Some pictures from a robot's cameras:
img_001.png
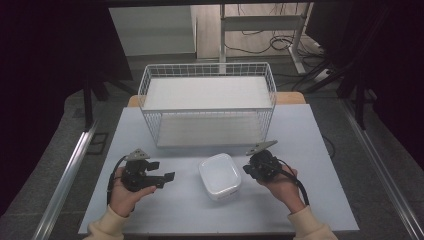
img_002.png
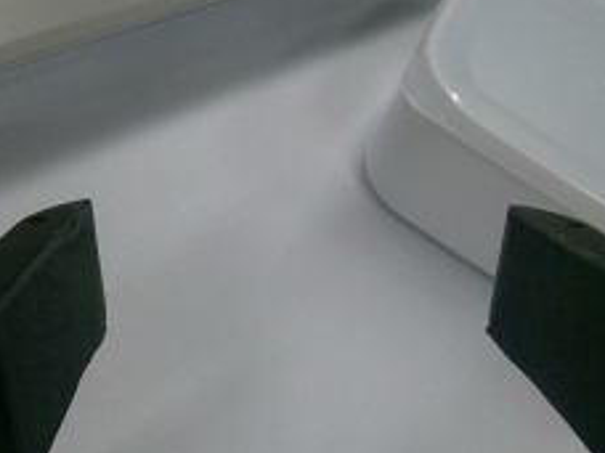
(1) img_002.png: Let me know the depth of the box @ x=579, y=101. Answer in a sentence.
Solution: The z-distance from the camera to the box @ x=579, y=101 is 201 millimeters.
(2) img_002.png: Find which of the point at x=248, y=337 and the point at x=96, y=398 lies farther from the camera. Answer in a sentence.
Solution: Comparing how far the point at x=248, y=337 and the point at x=96, y=398 are from the camera, the farther is the point at x=248, y=337.
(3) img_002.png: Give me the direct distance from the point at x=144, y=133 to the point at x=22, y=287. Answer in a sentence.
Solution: The estimated distance from the point at x=22, y=287 to the point at x=144, y=133 is 151 millimeters.
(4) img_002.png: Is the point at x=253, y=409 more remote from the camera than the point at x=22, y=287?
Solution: yes
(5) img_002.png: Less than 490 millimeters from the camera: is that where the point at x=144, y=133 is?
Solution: yes
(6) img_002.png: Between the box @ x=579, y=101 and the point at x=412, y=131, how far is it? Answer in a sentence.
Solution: The Euclidean distance from the point at x=412, y=131 to the box @ x=579, y=101 measures 59 millimeters.
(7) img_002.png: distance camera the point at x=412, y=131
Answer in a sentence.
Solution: The point at x=412, y=131 is at a depth of 190 millimeters.
